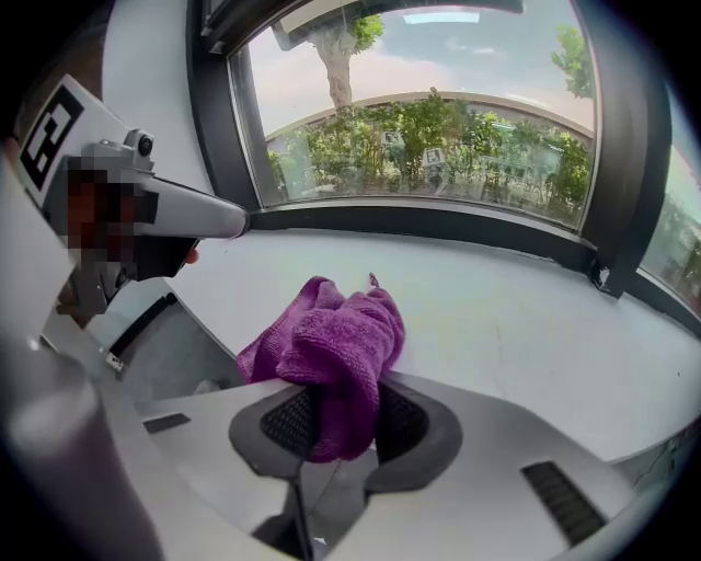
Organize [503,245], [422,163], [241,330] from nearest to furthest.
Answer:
[241,330] < [503,245] < [422,163]

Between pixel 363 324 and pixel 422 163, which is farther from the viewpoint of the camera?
pixel 422 163

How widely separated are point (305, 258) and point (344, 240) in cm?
8.3

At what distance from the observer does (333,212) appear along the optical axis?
33.0cm

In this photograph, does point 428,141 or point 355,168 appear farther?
point 355,168

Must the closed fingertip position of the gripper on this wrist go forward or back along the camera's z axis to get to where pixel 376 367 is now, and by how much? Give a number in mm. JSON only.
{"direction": "back", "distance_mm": 27}

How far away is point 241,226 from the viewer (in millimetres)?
100

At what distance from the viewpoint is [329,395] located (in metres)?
0.076

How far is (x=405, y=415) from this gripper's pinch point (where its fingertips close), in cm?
5.7

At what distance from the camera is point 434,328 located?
145mm

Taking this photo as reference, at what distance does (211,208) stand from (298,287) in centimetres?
15.2

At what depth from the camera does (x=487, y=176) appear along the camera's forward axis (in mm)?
230

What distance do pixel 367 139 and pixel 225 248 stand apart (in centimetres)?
46.9

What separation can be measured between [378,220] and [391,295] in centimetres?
17.5

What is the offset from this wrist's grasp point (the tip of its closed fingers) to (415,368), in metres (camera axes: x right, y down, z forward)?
(0.059, 0.014, 0.013)

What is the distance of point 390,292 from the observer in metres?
0.190

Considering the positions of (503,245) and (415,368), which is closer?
(415,368)

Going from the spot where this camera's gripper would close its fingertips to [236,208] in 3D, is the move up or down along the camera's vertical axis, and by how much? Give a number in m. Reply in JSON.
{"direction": "up", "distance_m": 0.104}

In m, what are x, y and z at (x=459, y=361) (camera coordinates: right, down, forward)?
(0.090, 0.063, 0.116)

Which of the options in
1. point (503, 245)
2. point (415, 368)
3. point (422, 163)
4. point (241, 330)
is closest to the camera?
point (415, 368)

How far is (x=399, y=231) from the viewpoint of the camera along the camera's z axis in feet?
0.966

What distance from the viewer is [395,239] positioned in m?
0.288

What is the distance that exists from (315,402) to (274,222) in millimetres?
463

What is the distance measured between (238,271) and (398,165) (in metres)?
0.391

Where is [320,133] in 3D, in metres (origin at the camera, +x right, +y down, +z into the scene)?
(-0.073, -0.368, 0.317)

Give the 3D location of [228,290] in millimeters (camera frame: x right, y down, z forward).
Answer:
(-206, 11, 243)

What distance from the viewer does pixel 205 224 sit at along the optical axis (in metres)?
0.080
